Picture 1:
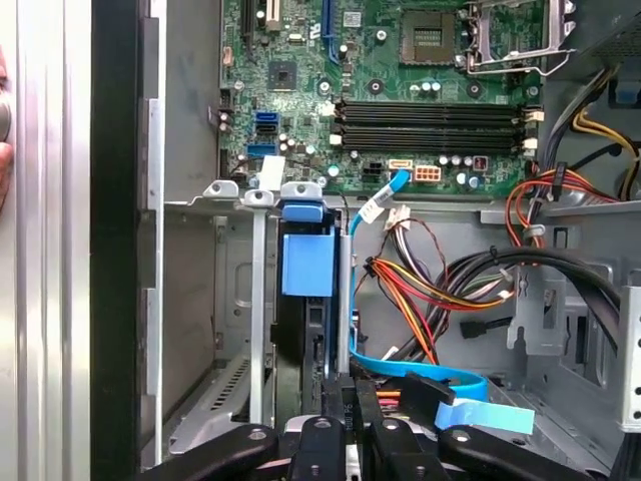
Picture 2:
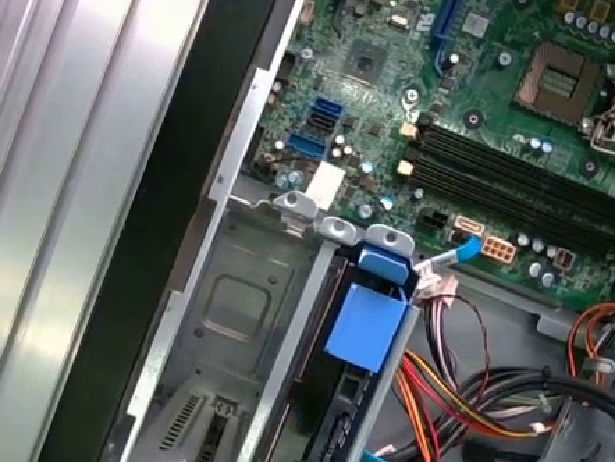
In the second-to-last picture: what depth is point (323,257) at ~169 mm
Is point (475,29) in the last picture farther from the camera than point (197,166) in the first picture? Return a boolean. true
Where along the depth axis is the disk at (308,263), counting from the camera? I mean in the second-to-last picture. ~169 mm
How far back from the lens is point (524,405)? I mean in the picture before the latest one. ~284 mm
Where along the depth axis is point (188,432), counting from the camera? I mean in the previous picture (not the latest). ~192 mm
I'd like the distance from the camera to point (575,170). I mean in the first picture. ~311 mm
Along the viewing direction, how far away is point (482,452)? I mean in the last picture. ~345 mm
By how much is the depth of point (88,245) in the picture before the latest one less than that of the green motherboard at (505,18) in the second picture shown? 183 mm
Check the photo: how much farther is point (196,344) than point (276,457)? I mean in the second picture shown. ~149 mm
